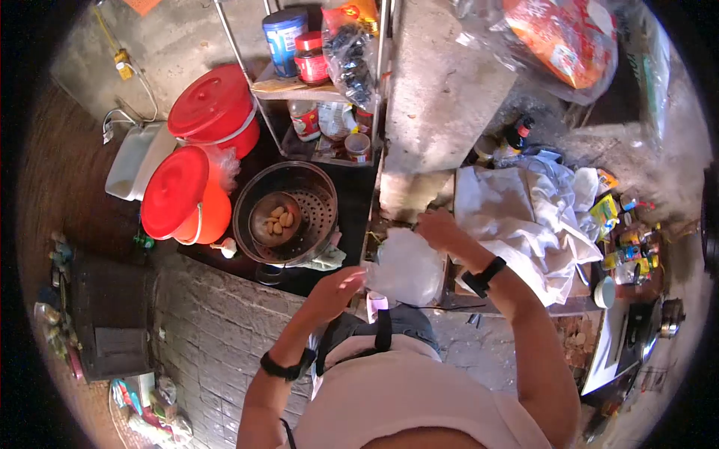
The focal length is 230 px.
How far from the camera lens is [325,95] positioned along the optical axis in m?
0.414

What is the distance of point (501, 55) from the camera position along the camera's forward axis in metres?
0.167

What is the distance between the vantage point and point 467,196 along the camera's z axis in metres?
0.670

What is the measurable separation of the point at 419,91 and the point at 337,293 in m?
0.446

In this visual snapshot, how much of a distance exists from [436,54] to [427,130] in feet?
0.764

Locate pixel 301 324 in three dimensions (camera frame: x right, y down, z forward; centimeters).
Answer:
(-10.4, 16.4, 33.2)

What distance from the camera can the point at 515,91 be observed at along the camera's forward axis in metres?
0.444

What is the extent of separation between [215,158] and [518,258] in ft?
2.821

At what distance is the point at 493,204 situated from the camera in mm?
651

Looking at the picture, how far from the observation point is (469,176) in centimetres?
68.5

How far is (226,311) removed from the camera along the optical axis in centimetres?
117.7

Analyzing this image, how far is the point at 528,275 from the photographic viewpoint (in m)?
0.531

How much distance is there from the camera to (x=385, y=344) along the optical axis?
396 mm

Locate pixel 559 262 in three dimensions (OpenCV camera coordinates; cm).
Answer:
(61.3, 13.3, 54.0)

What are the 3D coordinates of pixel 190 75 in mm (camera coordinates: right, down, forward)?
(-631, -522, 515)

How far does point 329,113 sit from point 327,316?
53.1 centimetres
